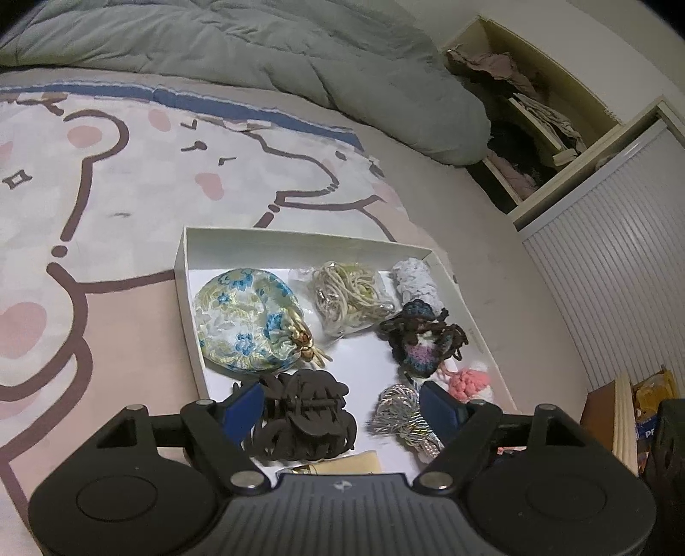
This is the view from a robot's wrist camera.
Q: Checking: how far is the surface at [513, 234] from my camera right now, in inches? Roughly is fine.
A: I'd estimate 38 inches.
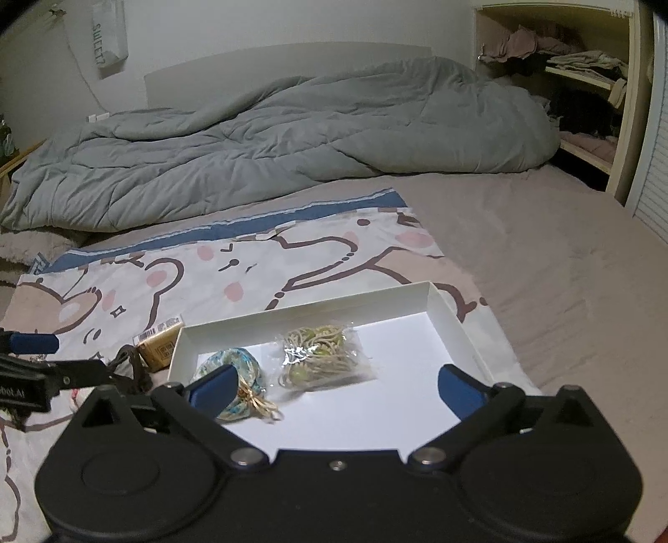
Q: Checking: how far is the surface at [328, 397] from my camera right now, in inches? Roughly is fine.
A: I'd estimate 12 inches.
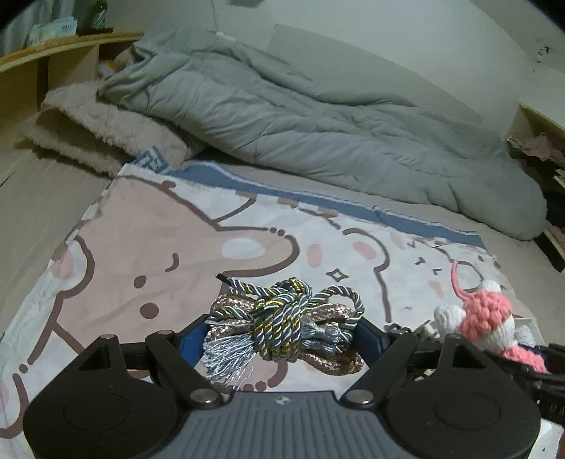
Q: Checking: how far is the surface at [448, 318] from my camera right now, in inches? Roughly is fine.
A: I'd estimate 7 inches.
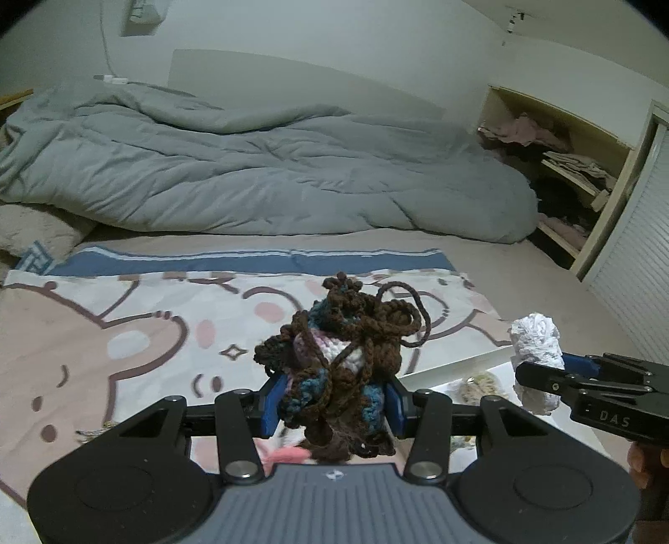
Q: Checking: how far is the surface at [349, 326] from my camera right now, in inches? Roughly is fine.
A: I'd estimate 5 inches.
